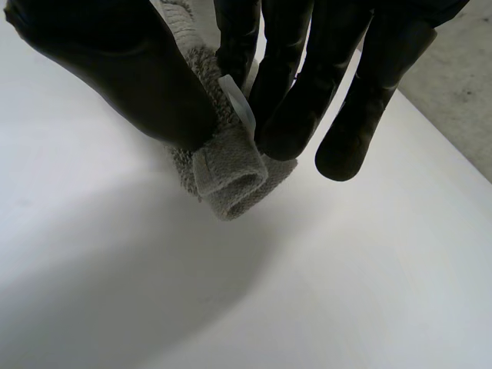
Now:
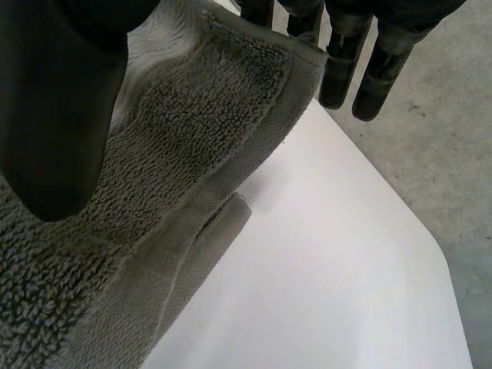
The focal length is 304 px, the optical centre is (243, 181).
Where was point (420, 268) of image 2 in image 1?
out of view
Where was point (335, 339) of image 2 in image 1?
out of view
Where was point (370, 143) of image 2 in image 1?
out of view
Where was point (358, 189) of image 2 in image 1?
out of view
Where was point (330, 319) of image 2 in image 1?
out of view
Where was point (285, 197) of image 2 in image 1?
[449, 230]
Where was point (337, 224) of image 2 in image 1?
out of view
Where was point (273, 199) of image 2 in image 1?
[440, 229]
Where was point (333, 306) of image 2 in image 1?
out of view
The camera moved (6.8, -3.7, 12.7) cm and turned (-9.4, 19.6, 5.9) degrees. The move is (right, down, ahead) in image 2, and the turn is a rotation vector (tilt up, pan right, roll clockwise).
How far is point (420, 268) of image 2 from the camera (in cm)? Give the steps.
Match in image 1: out of view, so can't triangulate
Depth by eye ≈ 41.2 cm
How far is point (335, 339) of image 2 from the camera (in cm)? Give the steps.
Match in image 1: out of view, so can't triangulate
Depth by eye ≈ 21.6 cm
